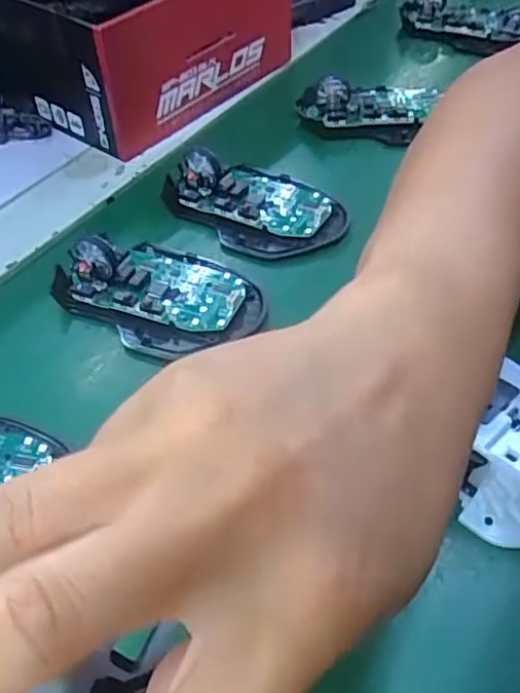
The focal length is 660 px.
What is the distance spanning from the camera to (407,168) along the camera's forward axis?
255 mm

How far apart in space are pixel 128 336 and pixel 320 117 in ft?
0.750

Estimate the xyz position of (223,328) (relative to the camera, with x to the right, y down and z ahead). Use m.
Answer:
(-0.019, -0.009, 0.339)

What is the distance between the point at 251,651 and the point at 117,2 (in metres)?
0.622

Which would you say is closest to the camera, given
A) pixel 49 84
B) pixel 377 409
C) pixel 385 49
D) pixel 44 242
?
pixel 377 409

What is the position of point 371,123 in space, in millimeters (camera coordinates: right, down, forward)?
(78, -155, 468)

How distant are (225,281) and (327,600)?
10.14 inches

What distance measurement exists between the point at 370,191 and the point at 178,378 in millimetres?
308

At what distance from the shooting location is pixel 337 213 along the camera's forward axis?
405 millimetres

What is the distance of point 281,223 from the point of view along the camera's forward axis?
39.3 centimetres

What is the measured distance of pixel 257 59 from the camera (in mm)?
515

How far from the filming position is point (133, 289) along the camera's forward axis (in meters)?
0.355

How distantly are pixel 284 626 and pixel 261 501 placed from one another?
0.87 inches

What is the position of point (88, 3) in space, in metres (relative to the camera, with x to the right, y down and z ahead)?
(-0.153, -0.306, 0.597)

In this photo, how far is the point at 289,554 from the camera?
11.9 cm

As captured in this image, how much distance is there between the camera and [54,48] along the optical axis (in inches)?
17.06

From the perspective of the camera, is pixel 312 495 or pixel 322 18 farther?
pixel 322 18

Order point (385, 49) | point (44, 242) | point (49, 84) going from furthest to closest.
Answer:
point (385, 49) > point (49, 84) > point (44, 242)

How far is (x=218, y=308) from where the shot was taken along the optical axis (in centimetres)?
34.8

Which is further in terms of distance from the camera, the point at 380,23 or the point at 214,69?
the point at 380,23

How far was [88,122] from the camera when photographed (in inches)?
18.05

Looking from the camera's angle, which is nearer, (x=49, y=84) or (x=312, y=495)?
(x=312, y=495)

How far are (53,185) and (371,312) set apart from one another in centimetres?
33.3
